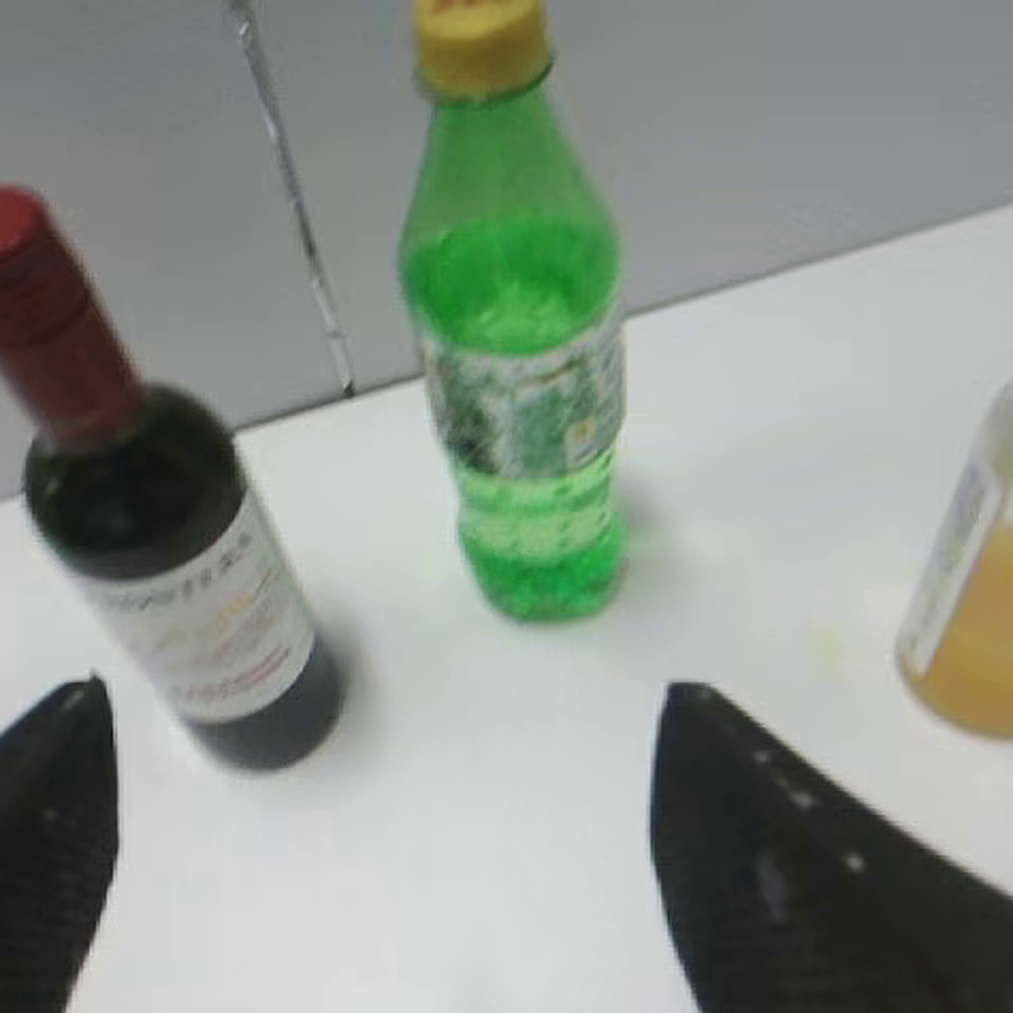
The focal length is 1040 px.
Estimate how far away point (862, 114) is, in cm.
49.8
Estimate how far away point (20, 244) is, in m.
0.240
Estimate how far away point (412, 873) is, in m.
0.388
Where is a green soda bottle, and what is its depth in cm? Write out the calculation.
Position in the image: (510, 254)
Edges: (412, 312), (621, 304)
Size in the image = √((621 - 412)² + (312 - 304)²) = 209 px
Physical size ≈ 6.2 cm
Depth = focal length × physical size / size in the image = 1040 × 6.2 / 209 = 30.9 cm
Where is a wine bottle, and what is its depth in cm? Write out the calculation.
Position in the image: (139, 500)
Edges: (44, 539), (212, 415)
Size in the image = √((212 - 44)² + (539 - 415)²) = 209 px
Physical size ≈ 6.0 cm
Depth = focal length × physical size / size in the image = 1040 × 6.0 / 209 = 29.9 cm
